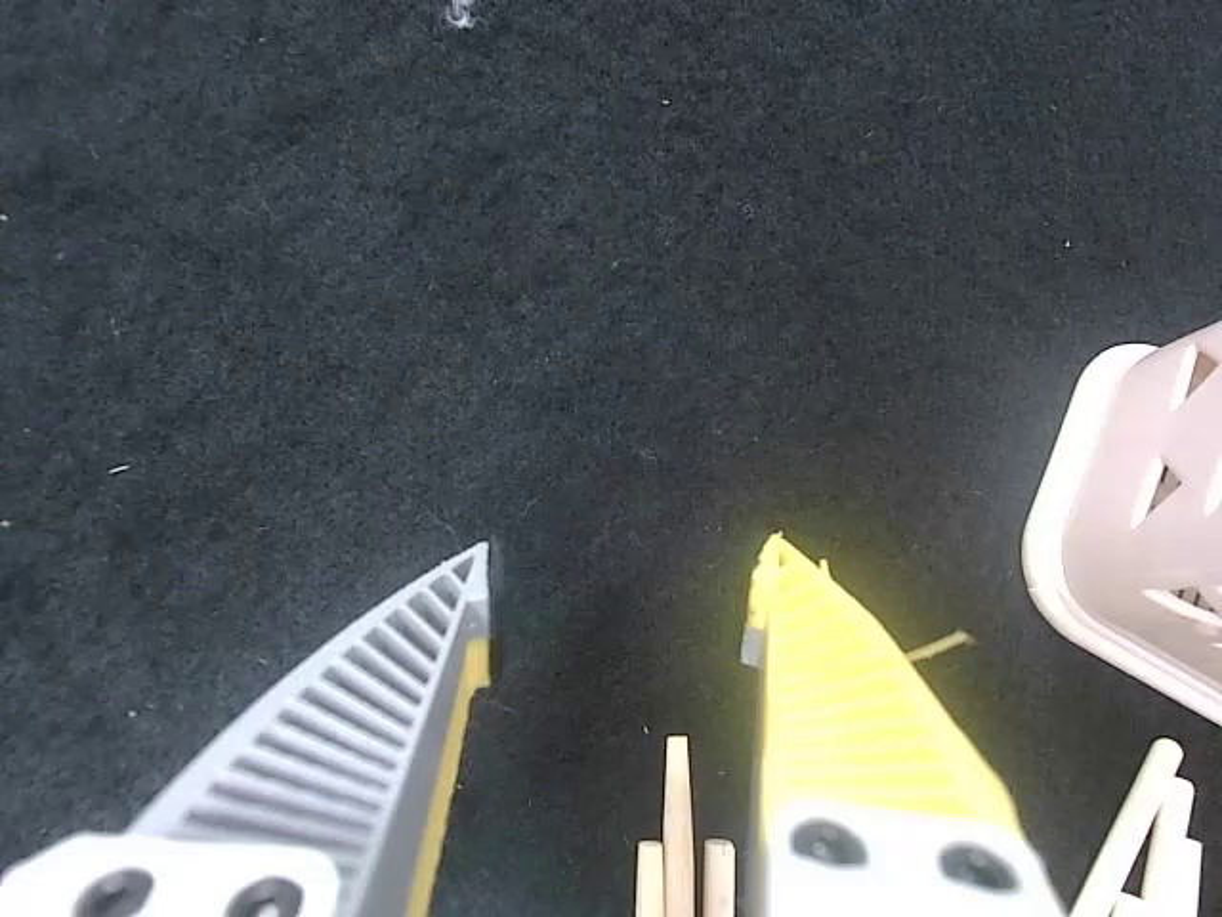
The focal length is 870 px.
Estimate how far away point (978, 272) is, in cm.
20.4
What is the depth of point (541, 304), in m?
0.183
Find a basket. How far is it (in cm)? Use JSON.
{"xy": [1146, 554], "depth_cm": 16.1}
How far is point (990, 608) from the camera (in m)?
0.184
